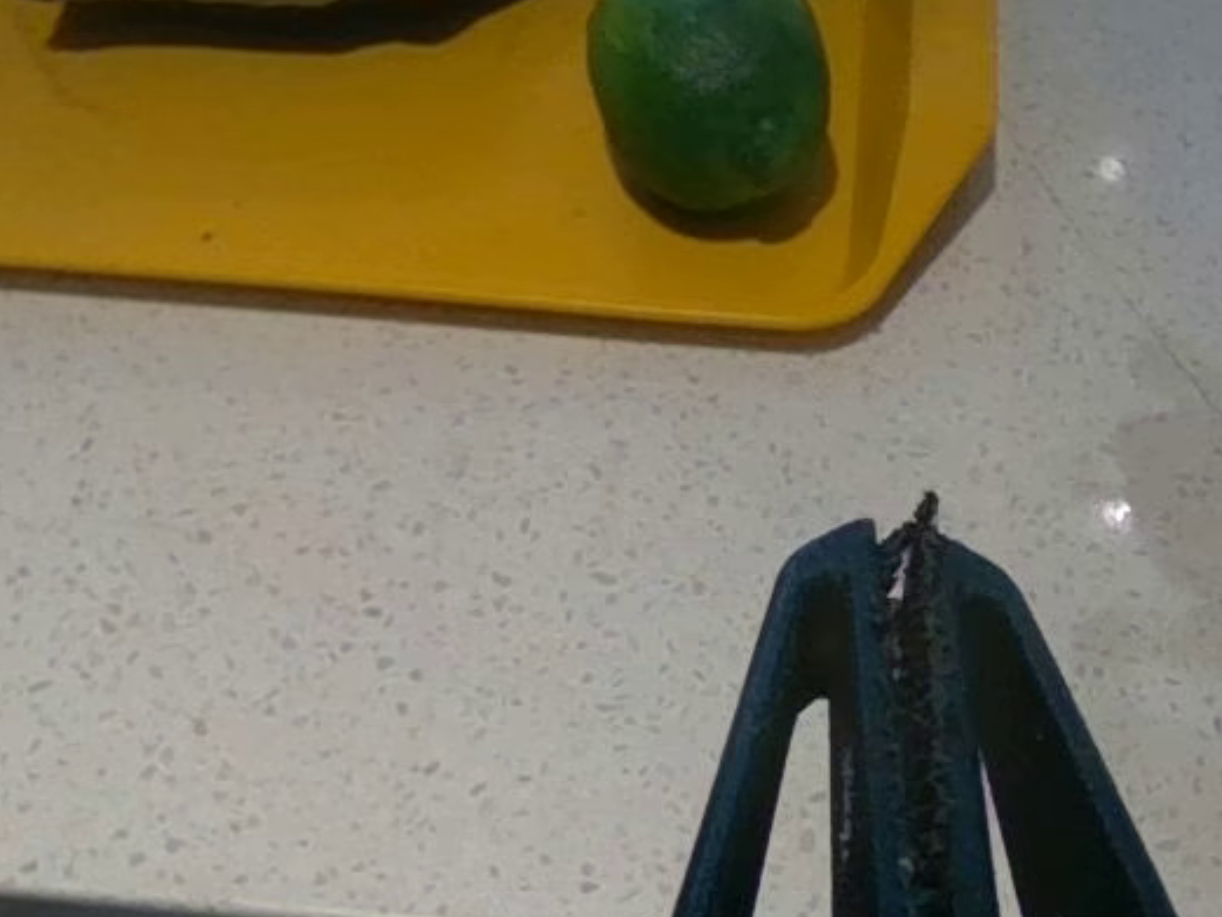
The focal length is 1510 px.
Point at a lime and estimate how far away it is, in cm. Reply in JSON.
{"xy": [709, 66], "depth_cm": 37.2}
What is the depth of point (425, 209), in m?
0.433
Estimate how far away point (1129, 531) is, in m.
0.386
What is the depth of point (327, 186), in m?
0.436
